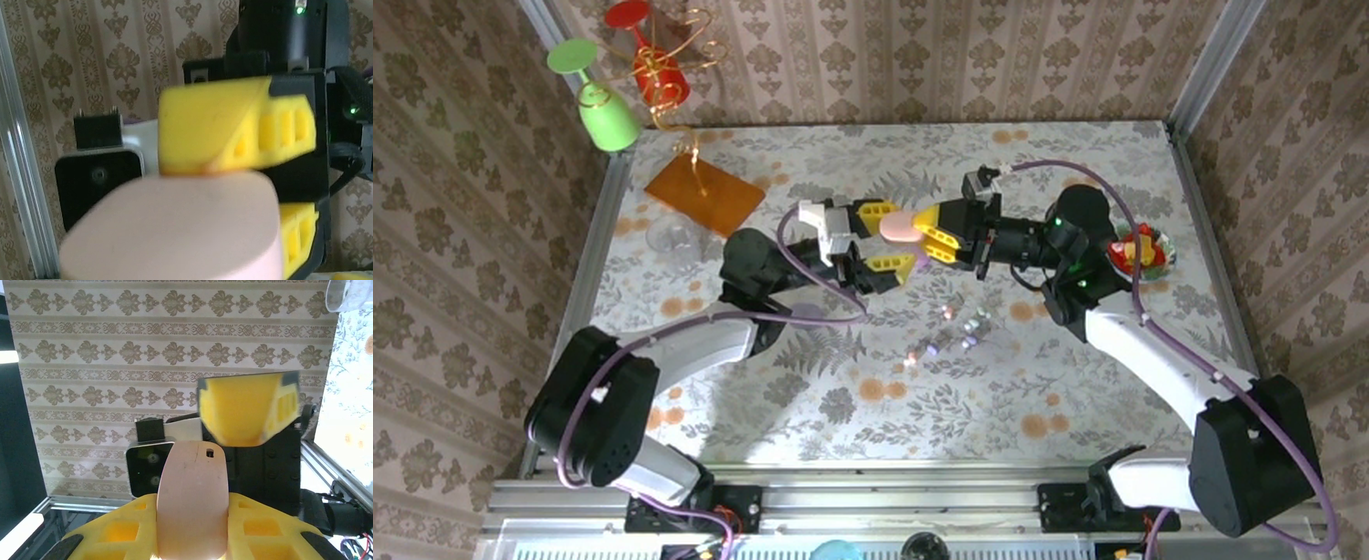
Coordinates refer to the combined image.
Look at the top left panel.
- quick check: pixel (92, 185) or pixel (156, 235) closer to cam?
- Pixel (156, 235) sits closer.
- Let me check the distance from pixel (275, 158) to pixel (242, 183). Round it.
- ~3 cm
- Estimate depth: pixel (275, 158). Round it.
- Roughly 10 cm from the viewpoint.
